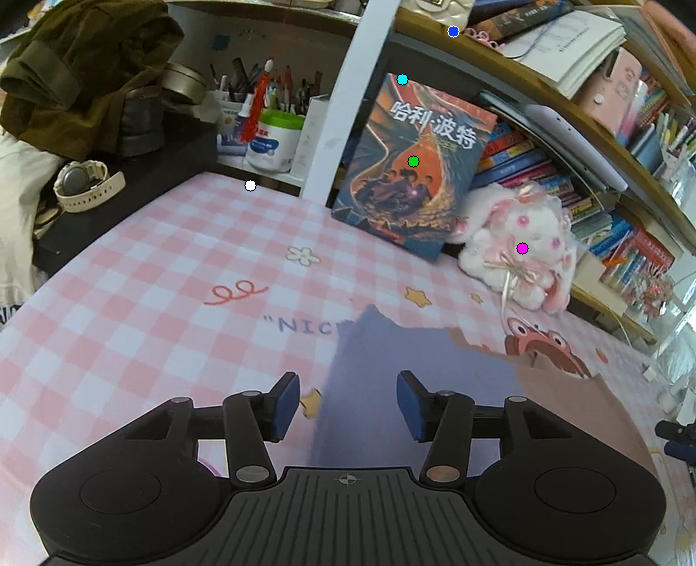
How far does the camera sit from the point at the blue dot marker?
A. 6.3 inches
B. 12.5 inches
B. 12.5 inches
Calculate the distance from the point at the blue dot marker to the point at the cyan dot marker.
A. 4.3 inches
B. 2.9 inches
A. 4.3 inches
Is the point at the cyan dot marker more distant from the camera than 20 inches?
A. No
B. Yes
A. No
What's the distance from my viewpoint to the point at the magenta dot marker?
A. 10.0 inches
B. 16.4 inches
B. 16.4 inches
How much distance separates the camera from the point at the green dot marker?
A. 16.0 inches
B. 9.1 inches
A. 16.0 inches
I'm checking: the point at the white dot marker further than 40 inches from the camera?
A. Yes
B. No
B. No
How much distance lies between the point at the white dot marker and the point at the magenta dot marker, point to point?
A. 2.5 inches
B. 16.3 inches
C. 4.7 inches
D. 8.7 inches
B. 16.3 inches
